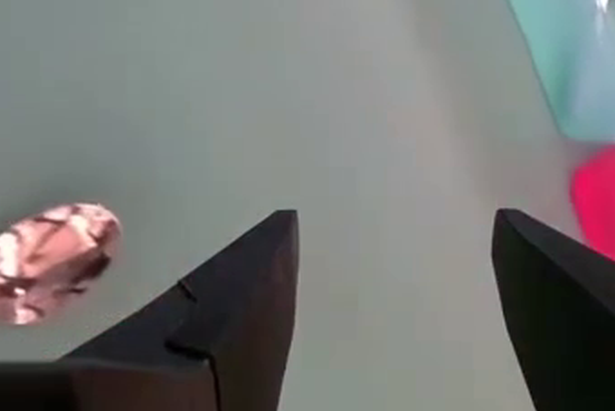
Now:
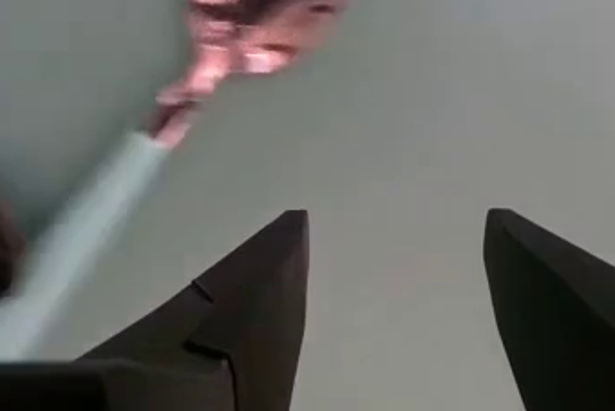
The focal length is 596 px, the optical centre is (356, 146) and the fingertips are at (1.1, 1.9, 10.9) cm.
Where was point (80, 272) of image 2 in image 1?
out of view
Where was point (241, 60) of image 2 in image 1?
[6, 313]
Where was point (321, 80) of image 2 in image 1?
[63, 336]
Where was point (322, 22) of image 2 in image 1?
[70, 298]
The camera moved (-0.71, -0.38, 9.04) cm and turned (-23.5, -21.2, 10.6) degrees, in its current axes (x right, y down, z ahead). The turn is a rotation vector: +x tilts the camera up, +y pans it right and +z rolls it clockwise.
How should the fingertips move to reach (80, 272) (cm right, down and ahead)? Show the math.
Match in image 1: out of view, so can't triangulate
Estimated depth ≈ 18.6 cm
Right of the camera = (x − centre x) × depth ÷ focal length = (80 − 356) × 18.6 ÷ 596 = -8.6 cm
Down from the camera = (y − centre y) × depth ÷ focal length = (272 − 146) × 18.6 ÷ 596 = 3.9 cm
From the fingertips = (right, down, depth) − fingertips = (-8.6, 3.9, 18.6) − (1.1, 1.9, 10.9) = (-9.7, 2.0, 7.7) cm
If I closed now, would that point be between the fingertips? no
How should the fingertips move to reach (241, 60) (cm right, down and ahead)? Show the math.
Match in image 1: (6, 313)
Lens distortion: too large to triangulate
Estimated depth ≈ 17.3 cm
Right of the camera = (x − centre x) × depth ÷ focal length = (241 − 356) × 17.3 ÷ 596 = -3.3 cm
Down from the camera = (y − centre y) × depth ÷ focal length = (60 − 146) × 17.3 ÷ 596 = -2.5 cm
From the fingertips = (right, down, depth) − fingertips = (-3.3, -2.5, 17.3) − (1.1, 1.9, 10.9) = (-4.4, -4.4, 6.4) cm
If I closed now, would that point be between the fingertips? no
